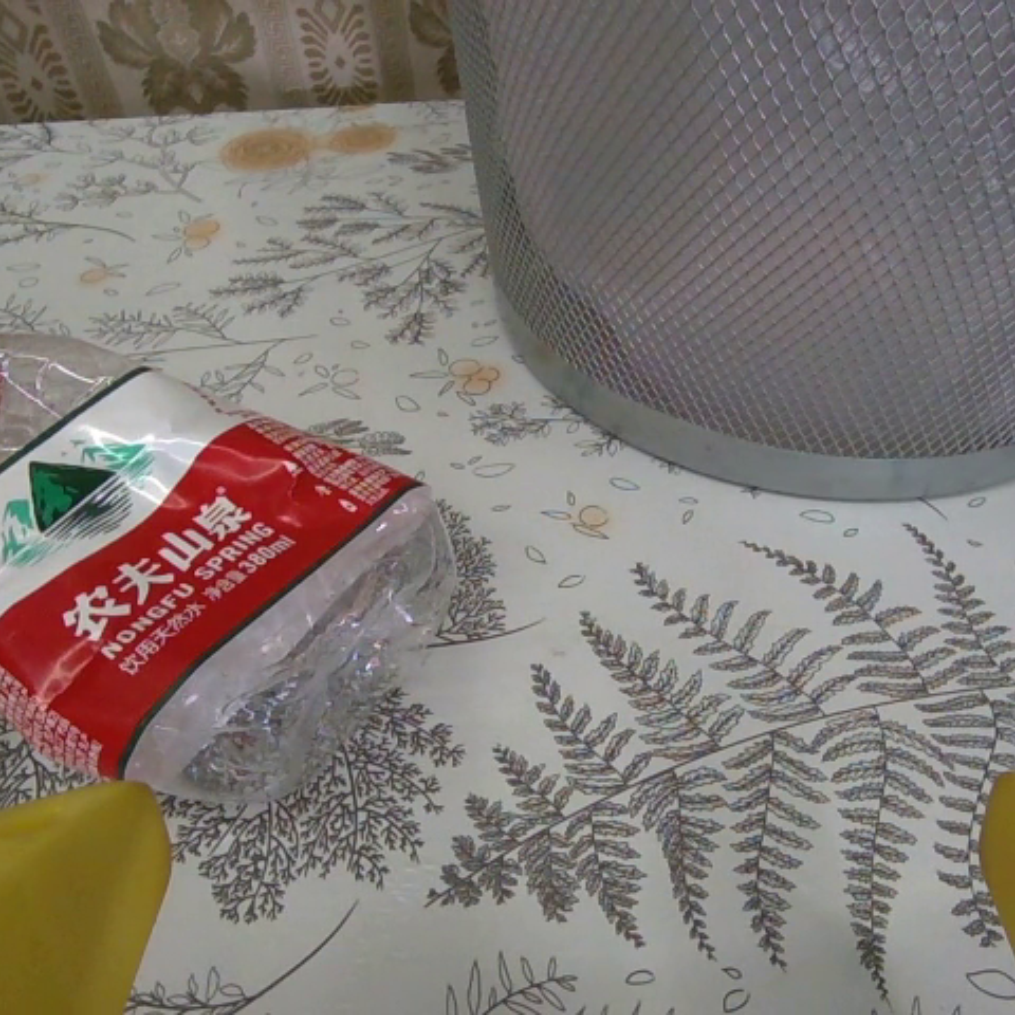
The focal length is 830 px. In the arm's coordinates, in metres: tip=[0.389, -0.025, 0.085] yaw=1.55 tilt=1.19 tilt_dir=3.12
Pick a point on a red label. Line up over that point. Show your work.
Red label: pixel (176, 571)
Going straight down, the gripper lands at: (578, 985)
Offset right in the picture ≈ -0.075 m
Offset up in the picture ≈ 0.062 m
Picture right, in the arm's axes = (cos(yaw), sin(yaw)) = (cos(1.55), sin(1.55)) = (0.021, 1.000)
Picture up, in the arm's axes = (-sin(yaw), cos(yaw)) = (-1.000, 0.021)
Move = offset right × picture right + offset up × picture up = -0.075 × (0.021, 1.000) + 0.062 × (-1.000, 0.021) = (-0.064, -0.074) m
Target = tip + move = (0.389, -0.025) + (-0.064, -0.074) = (0.325, -0.099) m
Distance to move = √((-0.064)² + (-0.074)²) = 0.098 m
Lined up already (within 0.02 m)? 0.098 ≥ 0.02, so no
